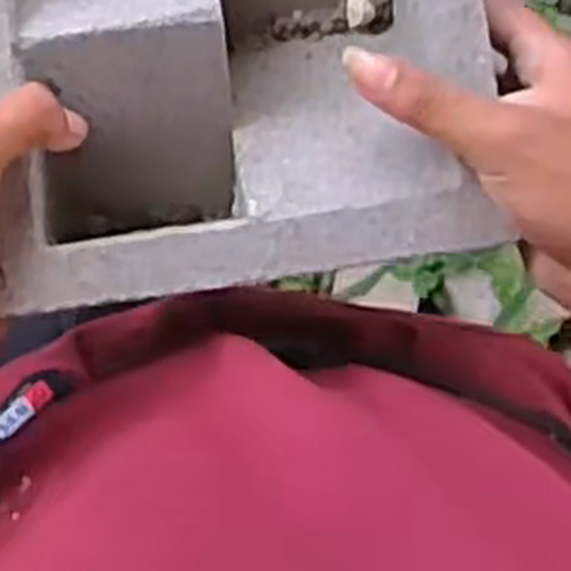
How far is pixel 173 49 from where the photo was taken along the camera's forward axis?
0.435m

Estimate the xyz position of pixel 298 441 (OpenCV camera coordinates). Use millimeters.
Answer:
(4, 47, 366)

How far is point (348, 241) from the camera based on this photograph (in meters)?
0.441

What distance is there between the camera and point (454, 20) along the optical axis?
440mm

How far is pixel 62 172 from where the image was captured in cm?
46.6

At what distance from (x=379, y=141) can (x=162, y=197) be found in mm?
92

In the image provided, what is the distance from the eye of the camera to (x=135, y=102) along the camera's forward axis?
0.449m

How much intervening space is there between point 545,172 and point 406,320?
11.9cm

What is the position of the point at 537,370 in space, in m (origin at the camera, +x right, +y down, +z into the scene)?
(0.115, 0.038, 0.560)

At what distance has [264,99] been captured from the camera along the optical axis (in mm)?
476

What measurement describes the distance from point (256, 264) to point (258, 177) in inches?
1.48

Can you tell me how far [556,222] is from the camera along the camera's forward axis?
429 millimetres

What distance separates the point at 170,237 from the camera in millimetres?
433

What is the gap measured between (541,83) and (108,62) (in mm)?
164

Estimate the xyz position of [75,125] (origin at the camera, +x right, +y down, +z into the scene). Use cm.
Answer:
(-7.8, -5.9, 42.8)

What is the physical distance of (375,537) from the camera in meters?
0.303
